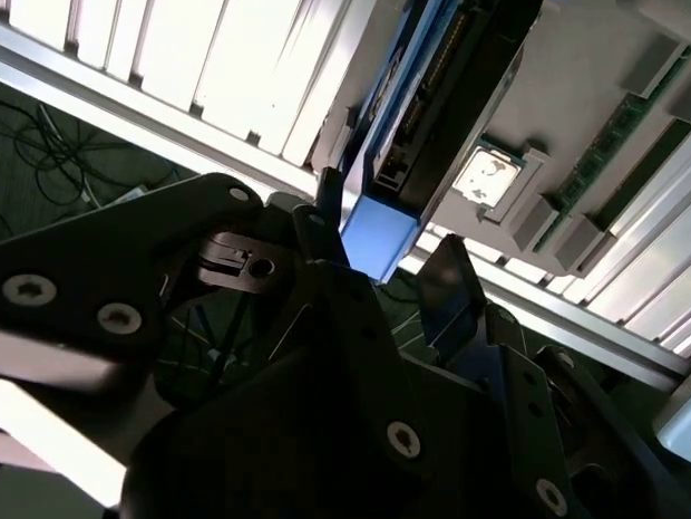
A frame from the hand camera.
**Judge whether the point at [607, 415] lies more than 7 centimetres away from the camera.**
yep

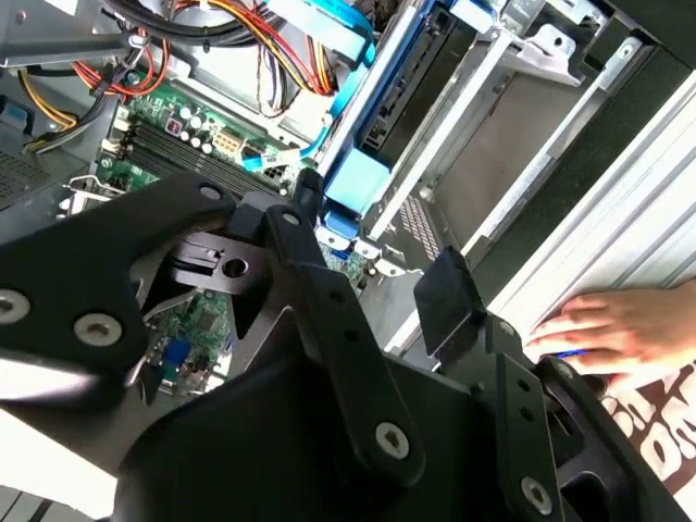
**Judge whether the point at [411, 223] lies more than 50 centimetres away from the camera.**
nope

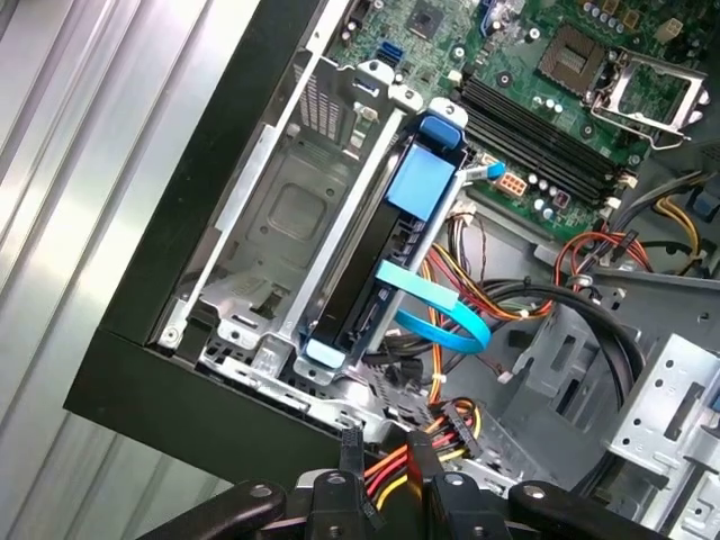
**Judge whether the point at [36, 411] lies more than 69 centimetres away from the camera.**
nope

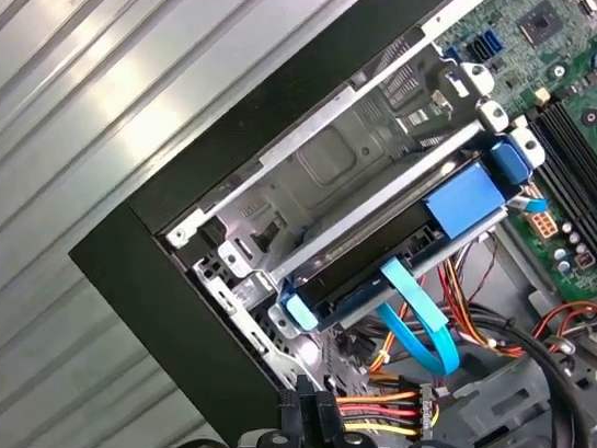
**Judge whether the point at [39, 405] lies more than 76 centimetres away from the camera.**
nope

